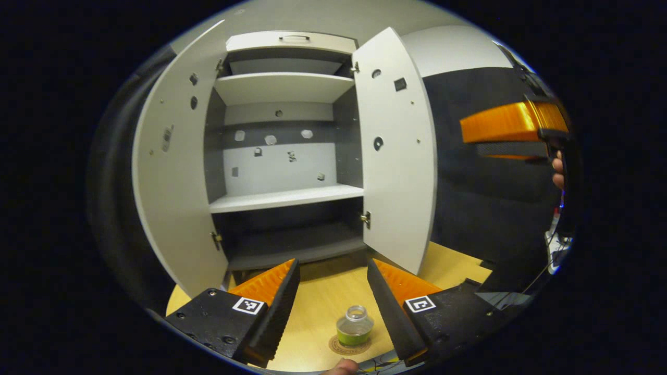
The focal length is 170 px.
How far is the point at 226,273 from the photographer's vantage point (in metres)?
0.345

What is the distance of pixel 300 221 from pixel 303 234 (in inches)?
3.91

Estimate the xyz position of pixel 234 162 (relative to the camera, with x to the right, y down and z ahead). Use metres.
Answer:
(-0.393, -0.127, 0.576)

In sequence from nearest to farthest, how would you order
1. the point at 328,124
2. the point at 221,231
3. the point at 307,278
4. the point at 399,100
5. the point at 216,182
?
1. the point at 399,100
2. the point at 221,231
3. the point at 216,182
4. the point at 307,278
5. the point at 328,124

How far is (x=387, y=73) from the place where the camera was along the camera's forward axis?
0.304 metres

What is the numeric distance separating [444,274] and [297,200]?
0.598 m

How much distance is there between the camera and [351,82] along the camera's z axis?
0.472 m

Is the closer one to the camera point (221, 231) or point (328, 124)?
point (221, 231)

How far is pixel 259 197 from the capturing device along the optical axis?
1.611 ft

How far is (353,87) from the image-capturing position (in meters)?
0.495

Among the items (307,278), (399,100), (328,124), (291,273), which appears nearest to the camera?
(291,273)

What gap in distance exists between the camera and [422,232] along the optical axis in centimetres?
29.9

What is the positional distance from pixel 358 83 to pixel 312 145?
1.178ft

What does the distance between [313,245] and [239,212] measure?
0.333 metres

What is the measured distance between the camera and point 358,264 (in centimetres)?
59.6

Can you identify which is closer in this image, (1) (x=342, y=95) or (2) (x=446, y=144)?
(1) (x=342, y=95)

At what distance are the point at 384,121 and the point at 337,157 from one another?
14.59 inches

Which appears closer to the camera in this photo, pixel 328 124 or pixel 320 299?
pixel 320 299

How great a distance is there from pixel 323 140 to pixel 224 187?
1.564ft

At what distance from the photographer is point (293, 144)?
664 mm

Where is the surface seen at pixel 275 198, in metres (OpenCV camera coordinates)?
(-0.159, 0.027, 0.448)

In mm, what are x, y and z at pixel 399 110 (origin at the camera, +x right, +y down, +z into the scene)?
(149, -203, 312)

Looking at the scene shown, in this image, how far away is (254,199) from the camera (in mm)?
449
